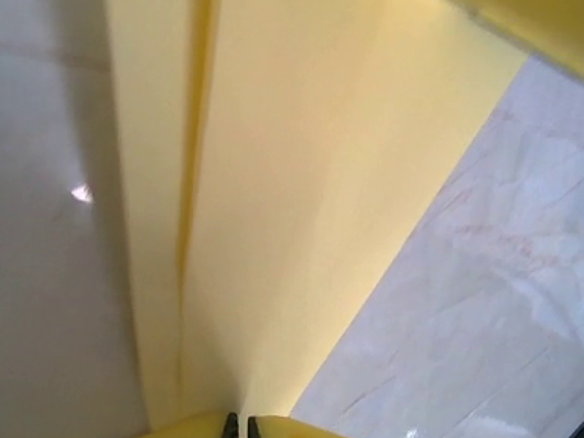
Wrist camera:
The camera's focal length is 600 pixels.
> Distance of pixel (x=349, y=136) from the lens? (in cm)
8.6 cm
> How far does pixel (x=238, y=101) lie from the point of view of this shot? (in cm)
6.9 cm
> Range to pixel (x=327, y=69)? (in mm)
77 mm
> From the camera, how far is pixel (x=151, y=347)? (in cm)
7.5 cm
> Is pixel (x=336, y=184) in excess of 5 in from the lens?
no
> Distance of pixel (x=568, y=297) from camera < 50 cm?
yes
